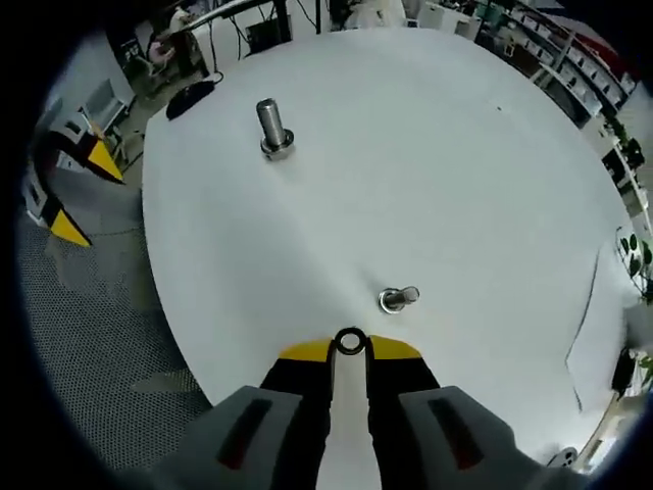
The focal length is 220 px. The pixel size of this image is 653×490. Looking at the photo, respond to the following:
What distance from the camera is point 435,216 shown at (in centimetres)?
19.1

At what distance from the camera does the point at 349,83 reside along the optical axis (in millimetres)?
268

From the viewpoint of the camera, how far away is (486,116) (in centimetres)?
25.5

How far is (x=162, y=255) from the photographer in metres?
0.178

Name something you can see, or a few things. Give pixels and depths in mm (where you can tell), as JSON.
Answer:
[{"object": "big bolt", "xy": [272, 130], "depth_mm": 179}, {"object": "thin threaded stud", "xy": [397, 298]}, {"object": "small steel washer", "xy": [350, 341]}]

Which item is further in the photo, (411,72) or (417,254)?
(411,72)

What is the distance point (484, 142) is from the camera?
231 millimetres

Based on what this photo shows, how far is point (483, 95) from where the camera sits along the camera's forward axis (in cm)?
28.3

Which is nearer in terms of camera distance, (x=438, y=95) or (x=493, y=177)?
(x=493, y=177)

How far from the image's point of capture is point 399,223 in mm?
188

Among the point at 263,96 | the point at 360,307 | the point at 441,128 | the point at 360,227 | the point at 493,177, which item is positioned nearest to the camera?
the point at 360,307

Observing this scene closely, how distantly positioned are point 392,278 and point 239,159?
8.18 inches

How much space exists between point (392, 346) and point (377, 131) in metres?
0.227

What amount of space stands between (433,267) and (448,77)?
401 mm

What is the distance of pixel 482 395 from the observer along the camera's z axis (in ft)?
0.438

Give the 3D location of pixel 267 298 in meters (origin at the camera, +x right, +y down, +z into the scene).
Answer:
(-0.061, 0.045, 0.167)

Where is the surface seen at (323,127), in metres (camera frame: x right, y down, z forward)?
(-0.022, -0.139, 0.230)

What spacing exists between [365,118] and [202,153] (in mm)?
218
